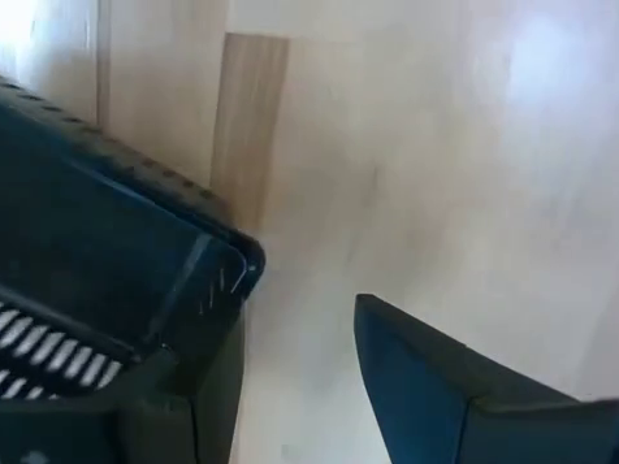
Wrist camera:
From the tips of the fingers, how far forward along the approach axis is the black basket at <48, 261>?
Approx. 2.7 in.
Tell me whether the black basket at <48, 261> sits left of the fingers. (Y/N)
Y
